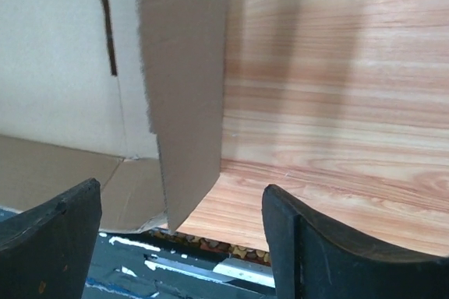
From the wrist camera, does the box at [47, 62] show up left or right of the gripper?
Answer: left
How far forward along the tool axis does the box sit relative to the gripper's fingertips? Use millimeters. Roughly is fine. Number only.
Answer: 97
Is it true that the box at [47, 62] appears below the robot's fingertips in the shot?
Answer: no
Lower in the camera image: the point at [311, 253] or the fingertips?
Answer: the point at [311, 253]
